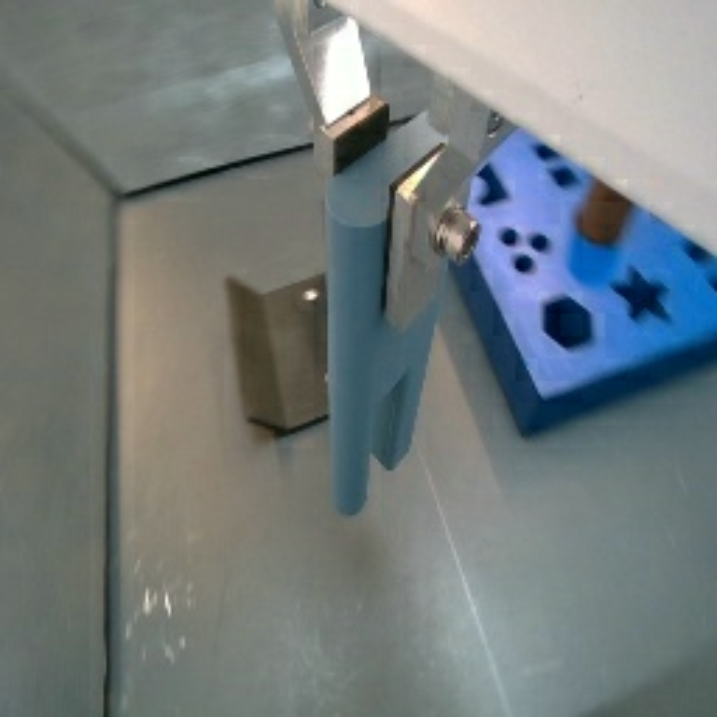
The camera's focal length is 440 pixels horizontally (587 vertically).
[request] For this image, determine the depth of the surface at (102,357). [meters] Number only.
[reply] 0.403
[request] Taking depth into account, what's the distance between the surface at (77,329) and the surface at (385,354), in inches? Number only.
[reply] 13.9
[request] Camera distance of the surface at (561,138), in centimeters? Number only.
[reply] 6.9
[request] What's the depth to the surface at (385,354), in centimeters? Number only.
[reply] 16.2
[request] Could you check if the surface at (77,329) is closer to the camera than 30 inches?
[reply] yes
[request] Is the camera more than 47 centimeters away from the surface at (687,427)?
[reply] no
